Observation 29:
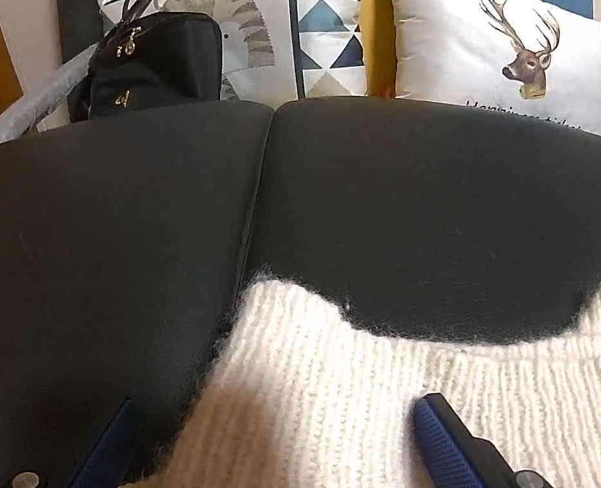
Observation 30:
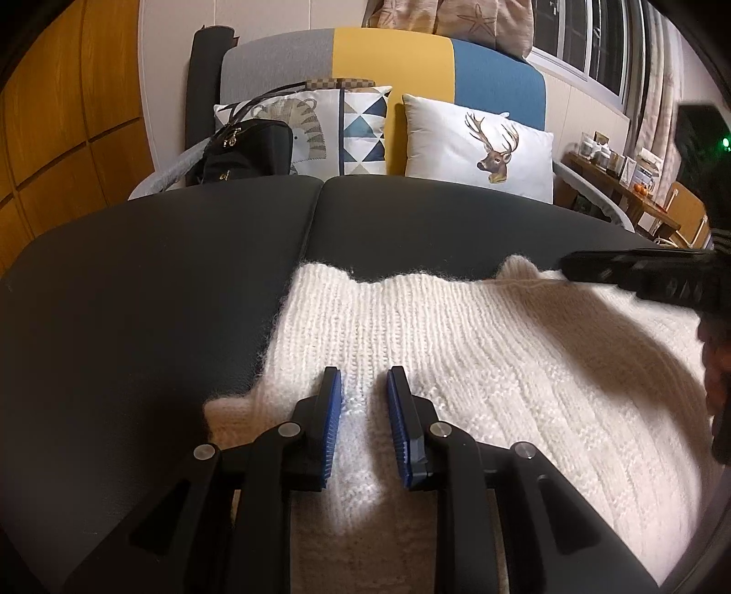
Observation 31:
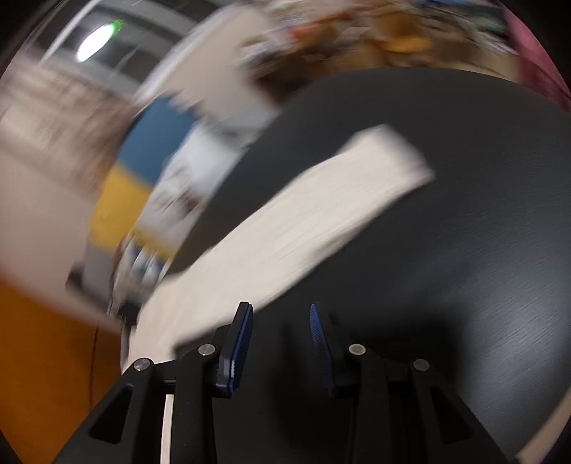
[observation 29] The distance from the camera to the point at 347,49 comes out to 64.5 centimetres.
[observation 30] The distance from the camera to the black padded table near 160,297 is 19.8 centimetres.
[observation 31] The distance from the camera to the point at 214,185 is 79.5 centimetres.
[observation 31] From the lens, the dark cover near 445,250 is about 11.8 centimetres away.
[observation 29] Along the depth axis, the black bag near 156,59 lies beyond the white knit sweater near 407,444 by 45.6 centimetres.
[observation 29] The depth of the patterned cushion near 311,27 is 61.1 centimetres.
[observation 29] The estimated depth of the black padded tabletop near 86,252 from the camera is 19.9 centimetres.
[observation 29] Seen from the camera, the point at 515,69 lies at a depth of 60.5 centimetres.
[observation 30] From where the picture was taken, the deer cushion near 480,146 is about 64.5 centimetres away.
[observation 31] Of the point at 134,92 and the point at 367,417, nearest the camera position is the point at 367,417.
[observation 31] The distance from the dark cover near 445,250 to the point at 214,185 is 80.9 centimetres.
